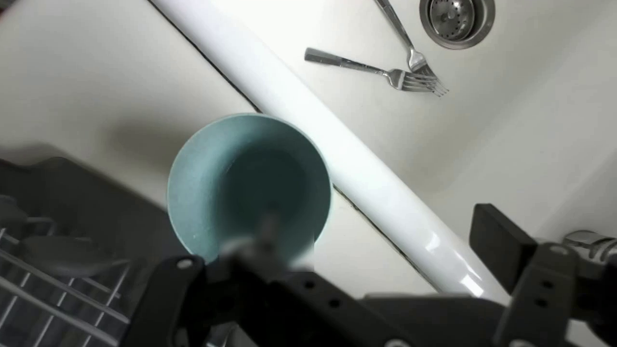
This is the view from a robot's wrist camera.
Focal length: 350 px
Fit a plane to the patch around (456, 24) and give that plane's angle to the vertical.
around 82 deg

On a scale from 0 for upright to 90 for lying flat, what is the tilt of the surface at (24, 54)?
around 90 deg

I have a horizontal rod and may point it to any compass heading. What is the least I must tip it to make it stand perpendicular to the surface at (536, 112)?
around 59 deg

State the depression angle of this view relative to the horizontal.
around 89 deg

